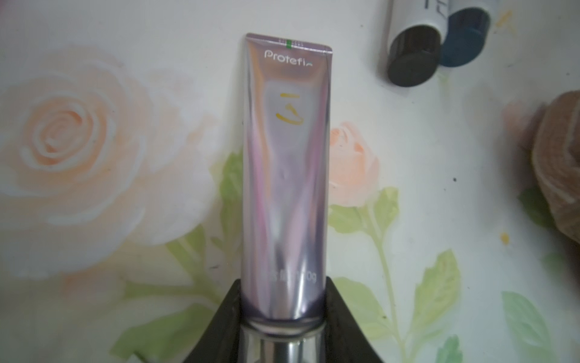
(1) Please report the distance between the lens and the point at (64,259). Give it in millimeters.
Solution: 91 mm, roughly.
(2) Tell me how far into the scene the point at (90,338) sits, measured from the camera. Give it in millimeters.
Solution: Its depth is about 90 mm.
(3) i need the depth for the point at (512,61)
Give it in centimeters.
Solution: Roughly 15.7 cm from the viewpoint.
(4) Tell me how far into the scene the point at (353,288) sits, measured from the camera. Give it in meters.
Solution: Approximately 0.114 m.
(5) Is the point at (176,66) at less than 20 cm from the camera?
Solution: Yes
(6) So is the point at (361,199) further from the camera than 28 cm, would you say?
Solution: No
